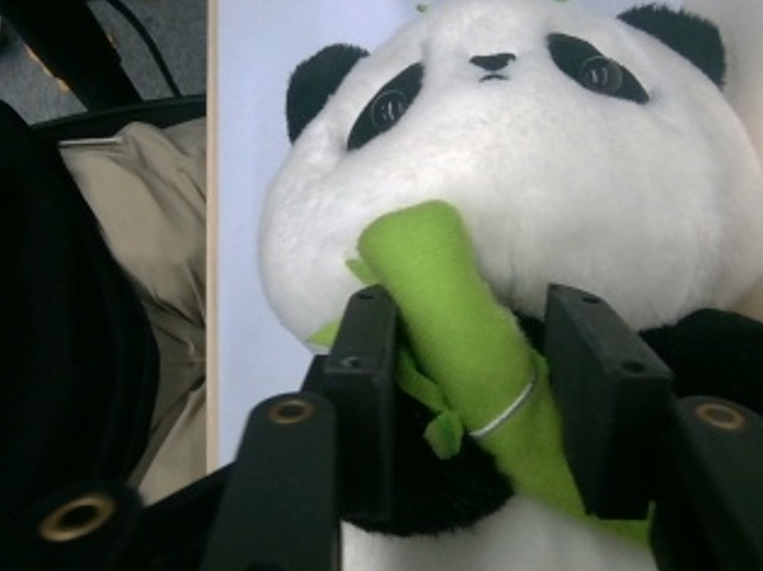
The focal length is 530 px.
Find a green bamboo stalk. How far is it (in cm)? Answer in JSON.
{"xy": [445, 287], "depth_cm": 9.2}
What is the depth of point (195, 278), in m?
0.337
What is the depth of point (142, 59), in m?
1.057
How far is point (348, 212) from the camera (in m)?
0.117
